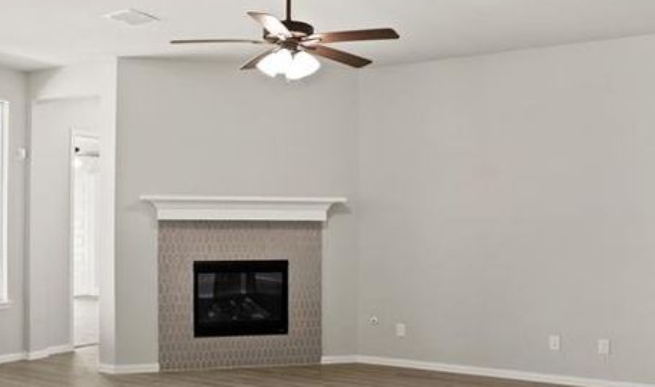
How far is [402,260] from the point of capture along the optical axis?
6.79 metres

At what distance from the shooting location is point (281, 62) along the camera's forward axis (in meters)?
4.50

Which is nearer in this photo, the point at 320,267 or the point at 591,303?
the point at 591,303

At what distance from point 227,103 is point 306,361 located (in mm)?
2538

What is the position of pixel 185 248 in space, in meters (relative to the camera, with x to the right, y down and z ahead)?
(-1.30, 0.52, 6.66)

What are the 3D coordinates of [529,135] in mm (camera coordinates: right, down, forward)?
(1748, -490, 6240)

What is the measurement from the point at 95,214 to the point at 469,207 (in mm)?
8153

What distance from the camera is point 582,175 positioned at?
5973mm

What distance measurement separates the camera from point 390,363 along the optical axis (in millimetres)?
6747

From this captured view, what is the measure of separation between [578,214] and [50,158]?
5.13 m

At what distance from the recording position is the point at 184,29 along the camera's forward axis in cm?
573

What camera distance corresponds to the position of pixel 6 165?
711 cm

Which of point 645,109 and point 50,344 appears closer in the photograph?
point 645,109

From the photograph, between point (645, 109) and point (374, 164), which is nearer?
point (645, 109)

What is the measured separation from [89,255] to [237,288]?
22.5 ft

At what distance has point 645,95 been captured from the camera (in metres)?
5.75

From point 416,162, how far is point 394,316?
1464 mm

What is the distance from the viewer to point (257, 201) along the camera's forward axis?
22.1 feet

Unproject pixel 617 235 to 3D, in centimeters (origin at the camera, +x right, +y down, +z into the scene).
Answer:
(236, 35, 580)

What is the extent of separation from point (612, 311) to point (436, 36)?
8.68 feet

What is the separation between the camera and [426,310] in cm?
662
